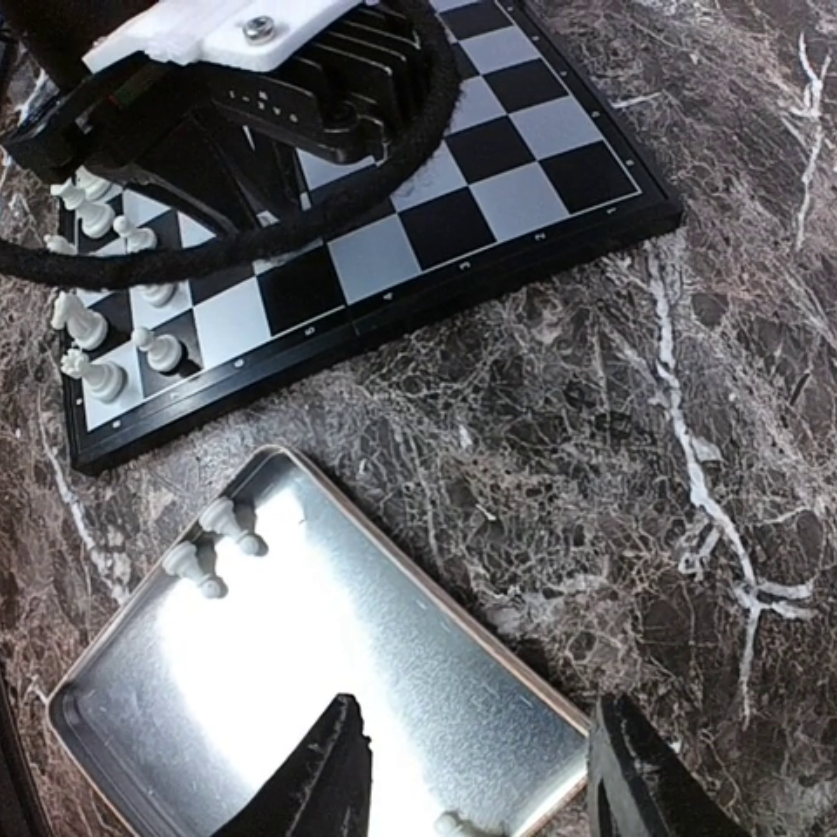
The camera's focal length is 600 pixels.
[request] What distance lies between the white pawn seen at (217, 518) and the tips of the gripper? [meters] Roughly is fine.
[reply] 0.15 metres
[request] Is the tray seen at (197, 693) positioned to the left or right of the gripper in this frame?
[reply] left
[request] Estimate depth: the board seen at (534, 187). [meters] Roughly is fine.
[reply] 0.23 metres
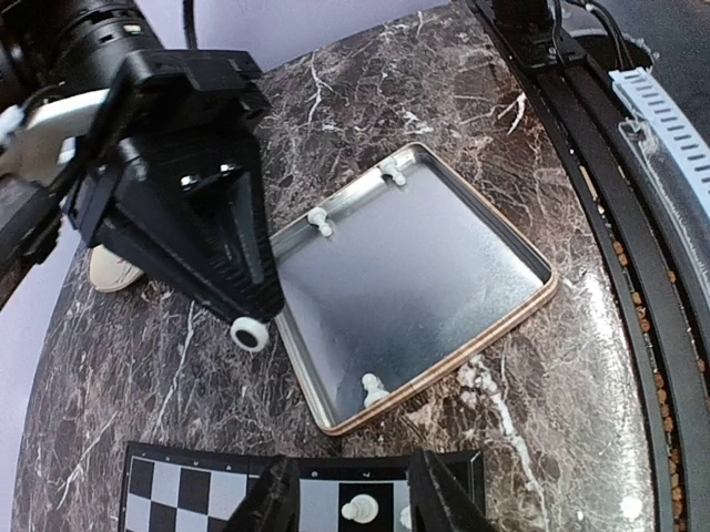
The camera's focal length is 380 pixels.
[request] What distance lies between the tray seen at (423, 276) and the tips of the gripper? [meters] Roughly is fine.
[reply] 0.17 metres
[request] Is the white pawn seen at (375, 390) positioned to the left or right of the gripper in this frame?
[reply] right
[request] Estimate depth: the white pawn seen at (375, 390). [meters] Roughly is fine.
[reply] 0.21 metres
